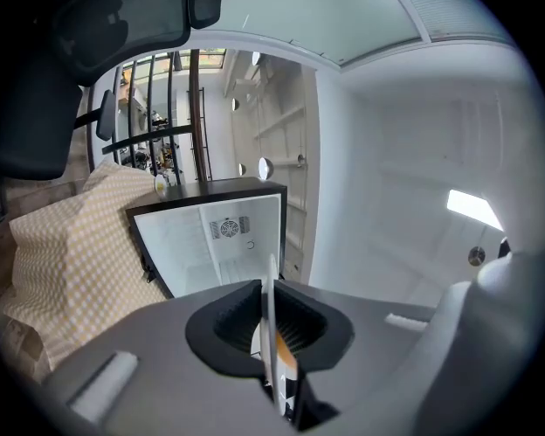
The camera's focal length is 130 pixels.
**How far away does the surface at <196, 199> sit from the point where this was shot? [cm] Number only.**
29.3

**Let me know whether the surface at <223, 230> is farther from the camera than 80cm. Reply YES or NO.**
NO

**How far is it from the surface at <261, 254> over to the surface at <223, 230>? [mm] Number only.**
214

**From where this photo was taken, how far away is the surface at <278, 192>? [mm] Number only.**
379

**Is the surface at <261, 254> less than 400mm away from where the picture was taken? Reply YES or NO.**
NO

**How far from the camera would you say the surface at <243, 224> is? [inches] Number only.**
23.4

